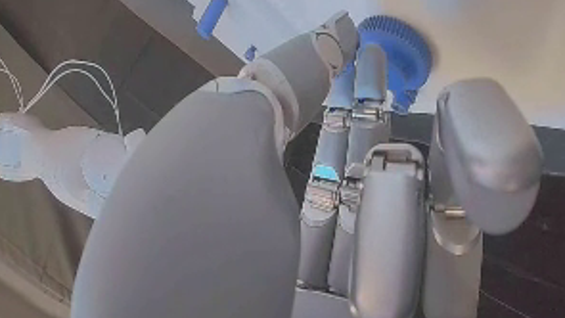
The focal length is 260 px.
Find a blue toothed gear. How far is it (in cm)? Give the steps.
Position in the image: (408, 58)
Edges: (380, 16), (417, 90)
Apparent size = sqrt((417 - 380)**2 + (90 - 16)**2) = 83 px
Real size ~ 5.2 cm
Distance = focal length * real size / apparent size = 260 * 5.2 / 83 = 16.3 cm
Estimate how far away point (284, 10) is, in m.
0.221
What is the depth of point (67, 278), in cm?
95.3
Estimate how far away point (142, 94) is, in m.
1.176
